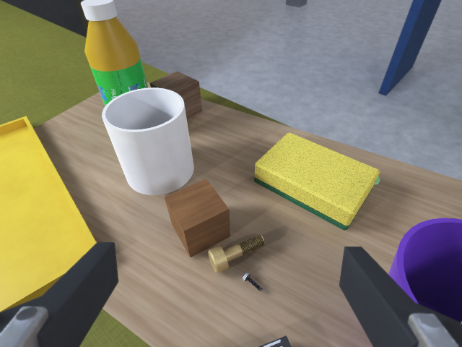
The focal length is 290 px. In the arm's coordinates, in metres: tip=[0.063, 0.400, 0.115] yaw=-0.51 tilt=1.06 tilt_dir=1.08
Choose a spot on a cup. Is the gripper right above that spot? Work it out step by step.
Cup: pixel (432, 265)
Going straight down, the gripper lands at: (233, 344)
Error right in the picture ≈ 0.130 m
Error up in the picture ≈ 0.036 m
Picture right, in the arm's axes = (cos(yaw), sin(yaw)) = (cos(-0.51), sin(-0.51)) = (0.873, -0.488)
Picture up, in the arm's axes = (-sin(yaw), cos(yaw)) = (0.488, 0.873)
Move = error right × picture right + error up × picture up = 0.130 × (0.873, -0.488) + 0.036 × (0.488, 0.873) = (0.131, -0.032) m
New position = tip + move = (0.063, 0.400) + (0.131, -0.032) = (0.194, 0.368) m
Distance to move = √(0.131² + (-0.032)²) = 0.135 m
Lined up (within 0.02 m)? 0.135 ≥ 0.02, so no
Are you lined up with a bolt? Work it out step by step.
Bolt: pixel (251, 281)
Going straight down, the gripper lands at: (233, 344)
Error right in the picture ≈ 0.014 m
Error up in the picture ≈ 0.041 m
Picture right, in the arm's axes = (cos(yaw), sin(yaw)) = (cos(-0.51), sin(-0.51)) = (0.873, -0.488)
Picture up, in the arm's axes = (-sin(yaw), cos(yaw)) = (0.488, 0.873)
Move = error right × picture right + error up × picture up = 0.014 × (0.873, -0.488) + 0.041 × (0.488, 0.873) = (0.032, 0.029) m
New position = tip + move = (0.063, 0.400) + (0.032, 0.029) = (0.095, 0.429) m
Distance to move = √(0.032² + 0.029²) = 0.043 m
Lined up (within 0.02 m)? 0.043 ≥ 0.02, so no
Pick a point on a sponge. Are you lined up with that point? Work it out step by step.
Sponge: pixel (316, 178)
Going straight down, the gripper lands at: (233, 344)
Error right in the picture ≈ 0.075 m
Error up in the picture ≈ 0.128 m
Picture right, in the arm's axes = (cos(yaw), sin(yaw)) = (cos(-0.51), sin(-0.51)) = (0.873, -0.488)
Picture up, in the arm's axes = (-sin(yaw), cos(yaw)) = (0.488, 0.873)
Move = error right × picture right + error up × picture up = 0.075 × (0.873, -0.488) + 0.128 × (0.488, 0.873) = (0.128, 0.075) m
New position = tip + move = (0.063, 0.400) + (0.128, 0.075) = (0.191, 0.475) m
Distance to move = √(0.128² + 0.075²) = 0.148 m
Lined up (within 0.02 m)? 0.148 ≥ 0.02, so no
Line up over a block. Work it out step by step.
Block: pixel (198, 217)
Going straight down, the gripper lands at: (233, 344)
Error right in the picture ≈ -0.026 m
Error up in the picture ≈ 0.076 m
Picture right, in the arm's axes = (cos(yaw), sin(yaw)) = (cos(-0.51), sin(-0.51)) = (0.873, -0.488)
Picture up, in the arm's axes = (-sin(yaw), cos(yaw)) = (0.488, 0.873)
Move = error right × picture right + error up × picture up = -0.026 × (0.873, -0.488) + 0.076 × (0.488, 0.873) = (0.014, 0.079) m
New position = tip + move = (0.063, 0.400) + (0.014, 0.079) = (0.077, 0.479) m
Distance to move = √(0.014² + 0.079²) = 0.080 m
Lined up to begin with (within 0.02 m)? 0.080 ≥ 0.02, so no
